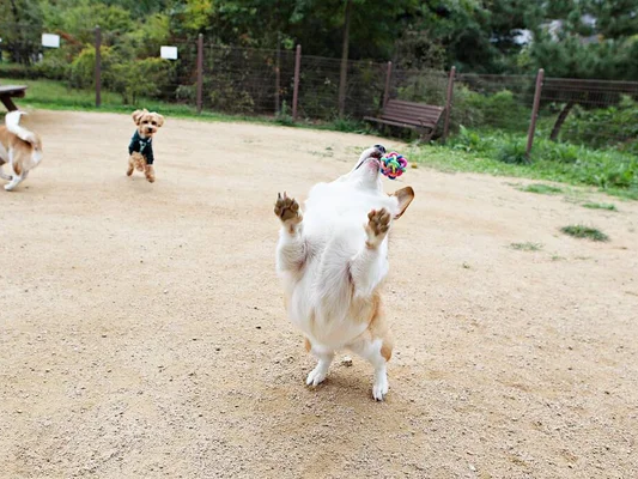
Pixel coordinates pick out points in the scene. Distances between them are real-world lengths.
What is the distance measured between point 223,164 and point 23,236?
14.0 feet

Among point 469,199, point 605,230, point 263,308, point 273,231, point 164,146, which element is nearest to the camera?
point 263,308

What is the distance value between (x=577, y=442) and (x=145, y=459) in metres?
1.87

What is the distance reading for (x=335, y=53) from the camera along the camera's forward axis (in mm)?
18987

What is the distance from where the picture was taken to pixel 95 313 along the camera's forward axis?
3.27 meters

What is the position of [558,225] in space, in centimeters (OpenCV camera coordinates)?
(278, -16, 649)

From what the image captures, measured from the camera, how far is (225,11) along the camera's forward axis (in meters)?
17.0

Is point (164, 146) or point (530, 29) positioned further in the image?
point (530, 29)

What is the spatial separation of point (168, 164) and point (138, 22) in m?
13.5

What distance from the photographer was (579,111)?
14.5 meters

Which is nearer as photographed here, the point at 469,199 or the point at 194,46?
the point at 469,199

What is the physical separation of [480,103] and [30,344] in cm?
1444

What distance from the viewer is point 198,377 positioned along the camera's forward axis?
272 cm

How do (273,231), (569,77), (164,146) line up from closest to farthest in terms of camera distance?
(273,231) → (164,146) → (569,77)

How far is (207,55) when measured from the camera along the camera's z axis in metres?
16.8

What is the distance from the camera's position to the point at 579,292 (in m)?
4.38

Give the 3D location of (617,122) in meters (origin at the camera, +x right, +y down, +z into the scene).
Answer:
(7.14, -2.80, 13.41)

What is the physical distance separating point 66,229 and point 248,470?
3.31 m

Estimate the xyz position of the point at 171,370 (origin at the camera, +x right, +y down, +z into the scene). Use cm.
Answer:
(-74, 66, 275)

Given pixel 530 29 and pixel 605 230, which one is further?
pixel 530 29

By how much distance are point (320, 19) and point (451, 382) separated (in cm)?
1684

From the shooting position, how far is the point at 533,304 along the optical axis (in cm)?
407

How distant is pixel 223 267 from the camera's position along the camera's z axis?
418 cm
